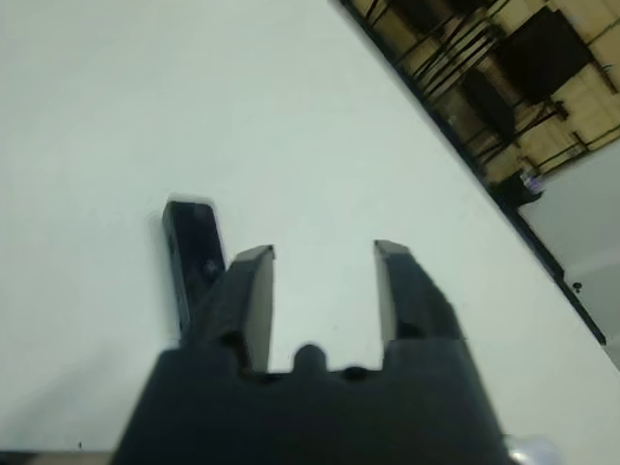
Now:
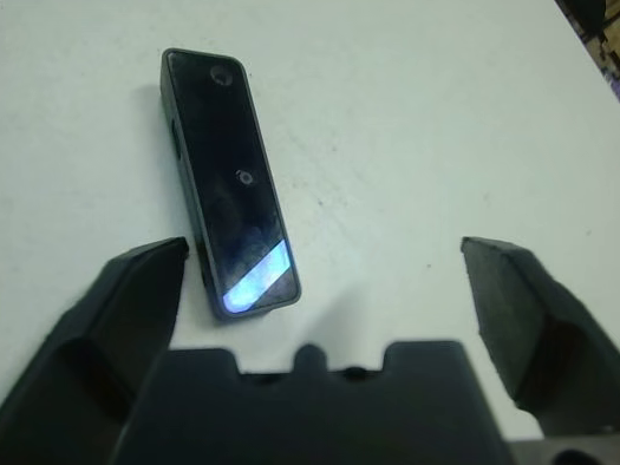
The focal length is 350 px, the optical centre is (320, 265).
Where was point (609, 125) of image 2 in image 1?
[475, 231]
